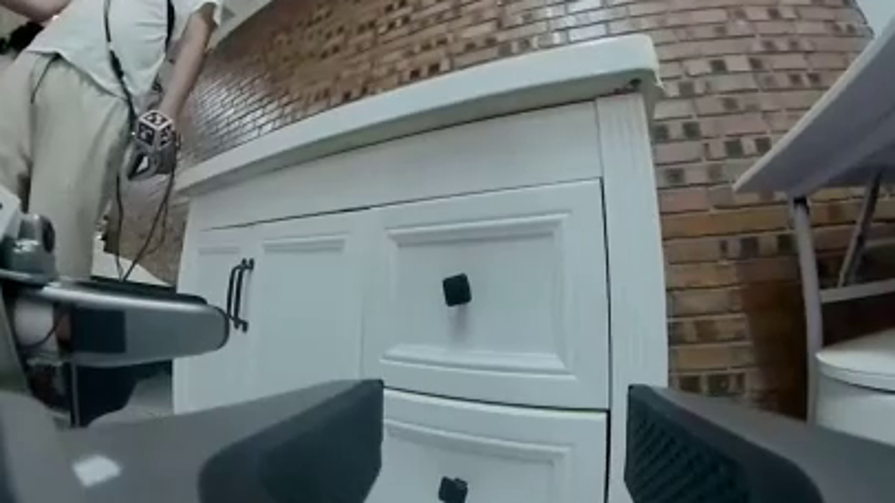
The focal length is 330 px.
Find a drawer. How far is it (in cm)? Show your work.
Pixel: (486, 301)
Opposite edges: (486, 195), (486, 400)
Apparent size = 400 − 195 = 205 px
Physical size ≈ 21.0 cm
Distance = focal length × physical size / apparent size = 330 × 21.0 / 205 = 33.8 cm
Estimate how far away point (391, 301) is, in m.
0.377
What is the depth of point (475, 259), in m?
0.349
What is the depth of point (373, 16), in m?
1.304
